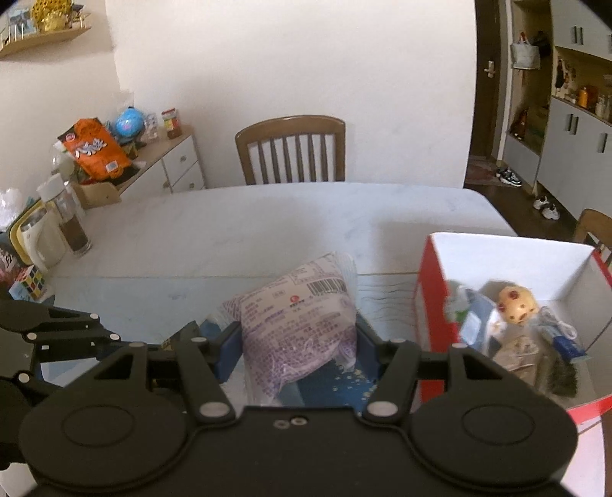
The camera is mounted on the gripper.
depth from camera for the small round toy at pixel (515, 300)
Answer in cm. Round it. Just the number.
25

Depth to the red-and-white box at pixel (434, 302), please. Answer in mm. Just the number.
240

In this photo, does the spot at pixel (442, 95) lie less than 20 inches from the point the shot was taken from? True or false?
False

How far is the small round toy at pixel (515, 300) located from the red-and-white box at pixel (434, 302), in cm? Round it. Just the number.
11

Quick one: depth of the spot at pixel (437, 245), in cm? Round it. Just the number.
27

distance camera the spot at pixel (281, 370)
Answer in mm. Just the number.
112

